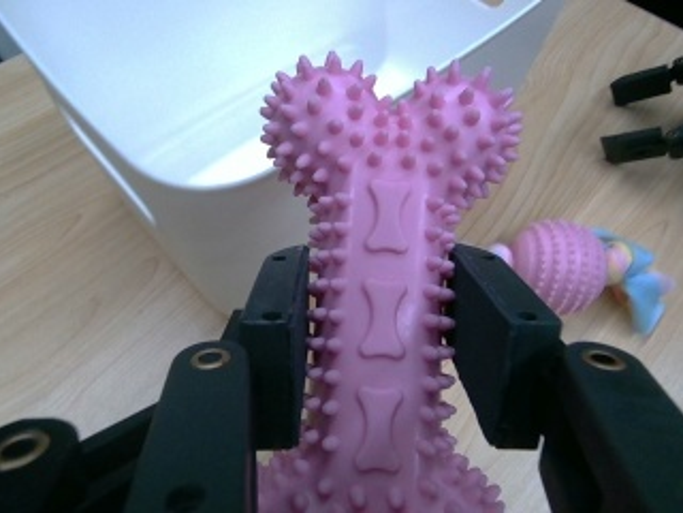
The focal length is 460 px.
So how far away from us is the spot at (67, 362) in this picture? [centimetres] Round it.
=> ~26 cm.
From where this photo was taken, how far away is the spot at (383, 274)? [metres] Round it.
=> ~0.09 m.
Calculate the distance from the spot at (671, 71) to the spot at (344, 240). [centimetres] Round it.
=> ~40 cm.
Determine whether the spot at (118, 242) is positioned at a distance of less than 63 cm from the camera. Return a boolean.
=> True
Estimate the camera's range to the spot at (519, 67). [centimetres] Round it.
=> ~26 cm.
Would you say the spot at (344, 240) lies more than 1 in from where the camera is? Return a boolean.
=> True
